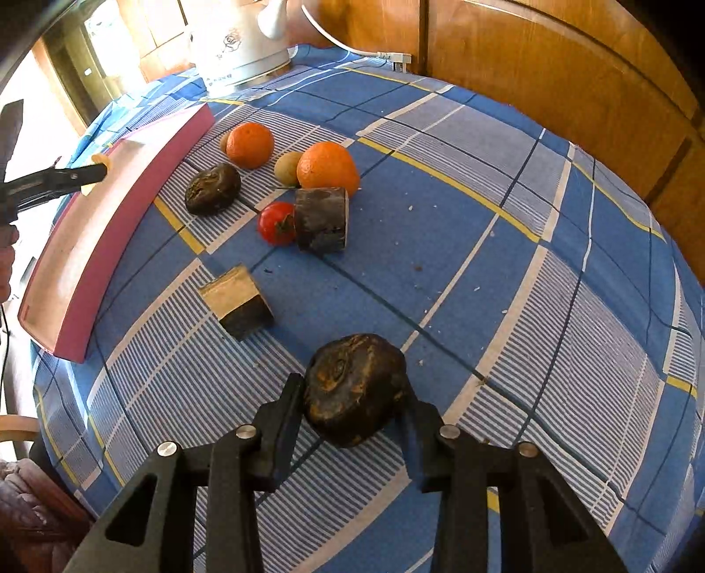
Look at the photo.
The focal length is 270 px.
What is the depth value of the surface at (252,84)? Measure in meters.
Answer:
Looking through the camera, the surface at (252,84) is about 0.283 metres away.
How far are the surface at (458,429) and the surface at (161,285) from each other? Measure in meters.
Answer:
As the crow flies, the surface at (458,429) to the surface at (161,285) is 0.188 metres.
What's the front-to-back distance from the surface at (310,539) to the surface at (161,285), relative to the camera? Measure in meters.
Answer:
Seen from the camera, the surface at (161,285) lies further off than the surface at (310,539) by about 0.060 metres.
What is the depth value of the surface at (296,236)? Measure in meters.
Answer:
From the lens, the surface at (296,236) is about 0.135 metres away.
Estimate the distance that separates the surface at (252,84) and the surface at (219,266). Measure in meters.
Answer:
The estimated distance from the surface at (219,266) to the surface at (252,84) is 0.340 metres.
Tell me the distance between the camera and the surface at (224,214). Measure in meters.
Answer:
Along the camera's viewing axis, the surface at (224,214) is 0.173 metres out.
